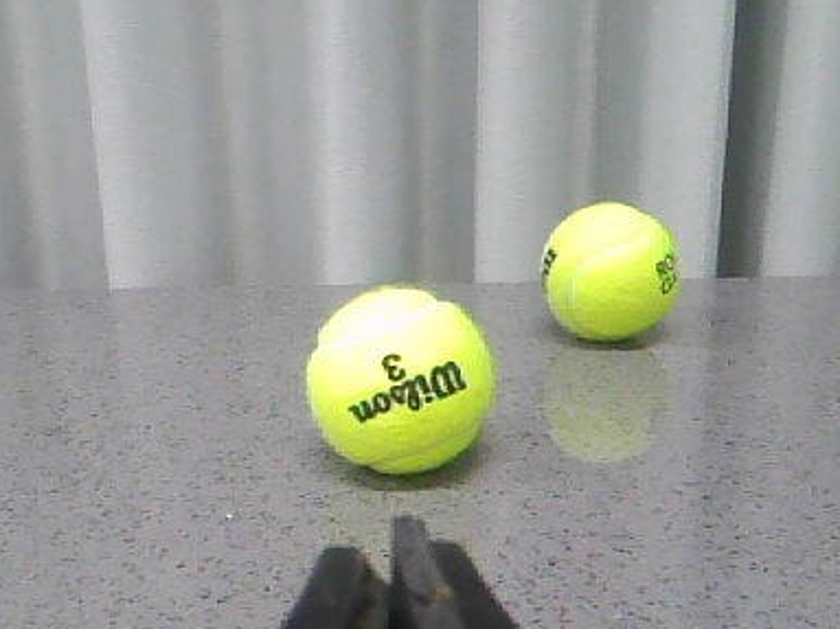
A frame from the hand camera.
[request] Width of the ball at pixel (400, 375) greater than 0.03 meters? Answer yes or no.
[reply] yes
